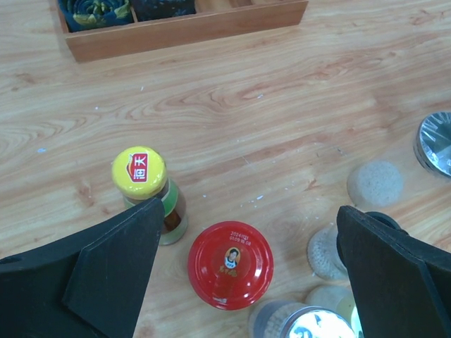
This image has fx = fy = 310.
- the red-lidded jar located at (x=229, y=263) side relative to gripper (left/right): left
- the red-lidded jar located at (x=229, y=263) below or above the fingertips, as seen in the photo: below
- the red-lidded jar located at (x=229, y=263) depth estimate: 9.0 inches
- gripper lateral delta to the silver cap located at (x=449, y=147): right by 7.2 inches
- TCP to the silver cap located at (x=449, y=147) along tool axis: 4.6 inches
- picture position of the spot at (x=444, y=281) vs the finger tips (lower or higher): lower
